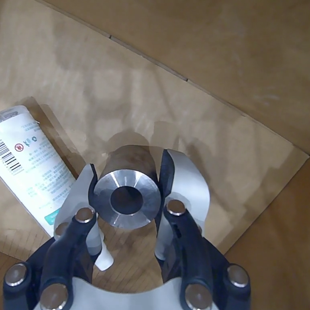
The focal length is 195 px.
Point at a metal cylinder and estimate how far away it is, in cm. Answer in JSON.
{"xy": [127, 198], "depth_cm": 10.5}
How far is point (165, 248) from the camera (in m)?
0.087
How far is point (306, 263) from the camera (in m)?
0.113
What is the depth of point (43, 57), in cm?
12.9
